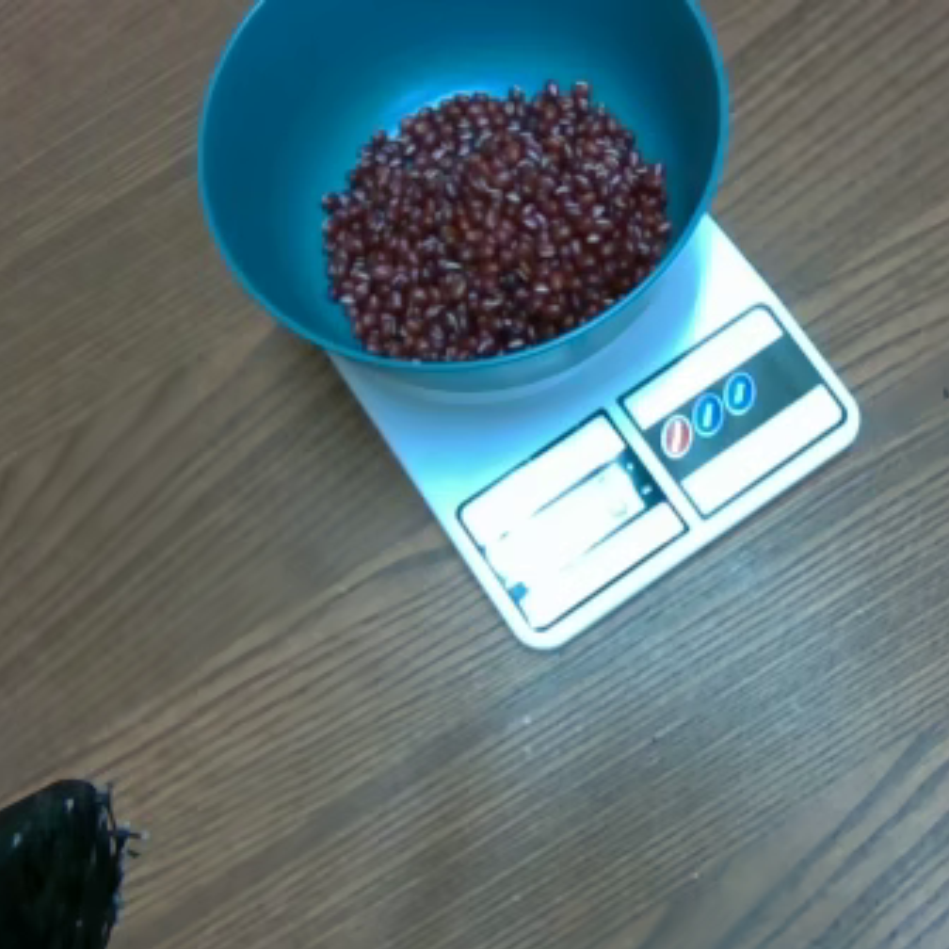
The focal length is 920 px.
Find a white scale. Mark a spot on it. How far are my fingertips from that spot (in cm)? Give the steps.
Where the fingertips would meet: at (553, 836), depth: about 9.5 cm
White scale: at (594, 470), depth: about 34.2 cm
Ahead = object depth - fingertip depth = 34.2 - 9.5 = 24.7 cm
Right of the fingertips: about 1.3 cm
Down from the fingertips: about -4.9 cm
Distance = sqrt(ahead^2 + right^2 + down^2) = sqrt(24.7^2 + 1.3^2 + (-4.9)^2) = 25.2 cm
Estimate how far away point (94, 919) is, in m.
0.09
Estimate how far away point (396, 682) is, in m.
0.35
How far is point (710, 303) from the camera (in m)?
0.35
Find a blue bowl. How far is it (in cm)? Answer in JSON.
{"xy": [337, 66], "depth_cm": 33.4}
